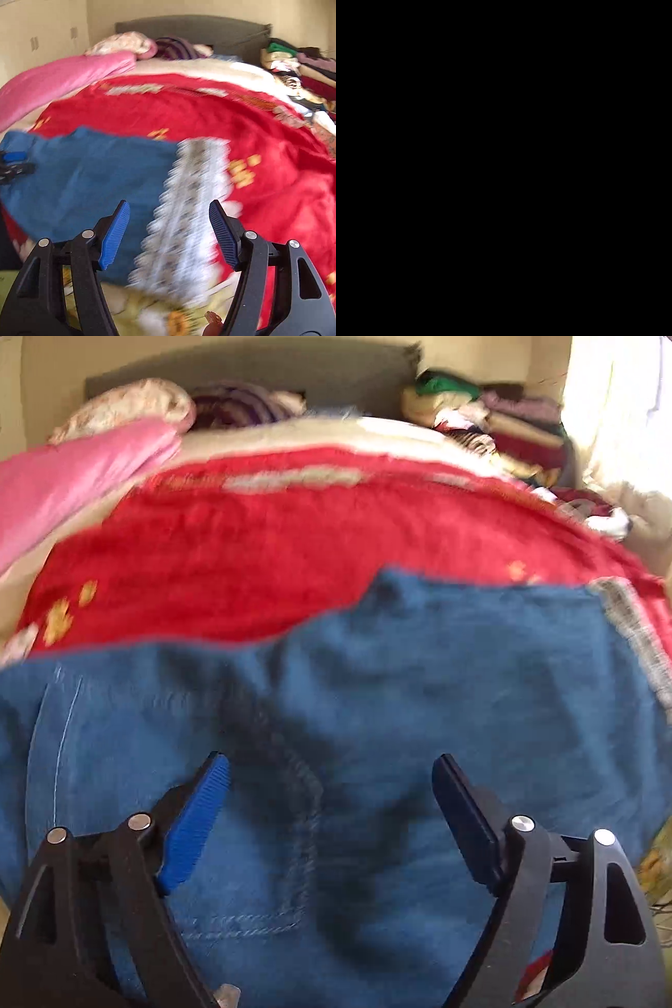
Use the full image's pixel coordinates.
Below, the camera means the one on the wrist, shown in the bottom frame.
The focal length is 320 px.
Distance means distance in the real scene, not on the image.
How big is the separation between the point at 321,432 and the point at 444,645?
1091mm

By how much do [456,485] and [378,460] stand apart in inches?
6.88

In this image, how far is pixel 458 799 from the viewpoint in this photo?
3.41 inches

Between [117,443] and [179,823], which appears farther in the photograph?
[117,443]

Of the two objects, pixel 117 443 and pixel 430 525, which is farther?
pixel 117 443

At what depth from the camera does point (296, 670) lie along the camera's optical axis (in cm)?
14.9

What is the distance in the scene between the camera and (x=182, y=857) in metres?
0.065

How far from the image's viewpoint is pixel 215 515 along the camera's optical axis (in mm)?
267

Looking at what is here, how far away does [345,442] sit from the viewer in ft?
2.363

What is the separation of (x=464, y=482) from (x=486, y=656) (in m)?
0.460

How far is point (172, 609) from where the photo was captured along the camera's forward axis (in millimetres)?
194

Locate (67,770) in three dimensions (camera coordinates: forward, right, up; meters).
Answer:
(0.083, -0.100, -0.036)

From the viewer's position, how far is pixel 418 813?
11.4cm

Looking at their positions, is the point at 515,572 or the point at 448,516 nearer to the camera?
the point at 515,572

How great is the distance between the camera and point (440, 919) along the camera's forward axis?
0.291 feet

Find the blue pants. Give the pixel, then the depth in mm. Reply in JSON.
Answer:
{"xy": [386, 698], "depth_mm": 145}

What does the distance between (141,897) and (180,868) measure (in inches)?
0.81

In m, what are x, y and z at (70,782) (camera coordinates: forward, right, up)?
(0.081, -0.098, -0.040)
